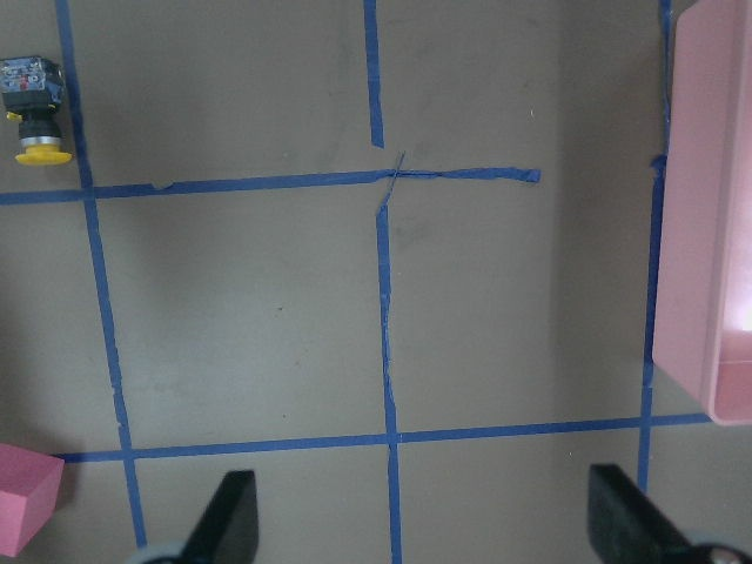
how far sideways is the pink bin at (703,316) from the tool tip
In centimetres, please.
Right by 22.4 centimetres.

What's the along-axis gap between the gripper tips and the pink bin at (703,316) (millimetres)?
~244 millimetres.

